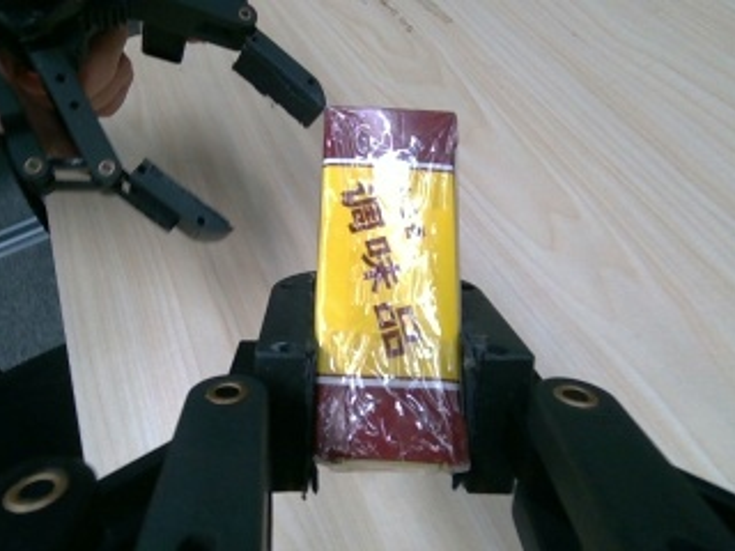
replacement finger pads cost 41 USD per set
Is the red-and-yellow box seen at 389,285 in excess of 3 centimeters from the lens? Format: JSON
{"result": true}
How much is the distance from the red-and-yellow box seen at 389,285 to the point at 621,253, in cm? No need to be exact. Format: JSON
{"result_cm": 19}
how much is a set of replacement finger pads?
41 USD
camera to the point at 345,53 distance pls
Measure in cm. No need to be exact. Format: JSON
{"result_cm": 34}
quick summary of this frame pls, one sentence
A black gripper holds a plastic-wrapped maroon and yellow package with Chinese writing over a light wood-grain table, with another black gripper and part of a hand at the upper left.
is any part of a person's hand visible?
Yes, at the upper left.
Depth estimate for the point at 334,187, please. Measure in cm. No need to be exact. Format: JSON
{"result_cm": 9}
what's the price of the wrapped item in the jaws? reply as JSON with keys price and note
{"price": null, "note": "can't tell the price from the photo"}
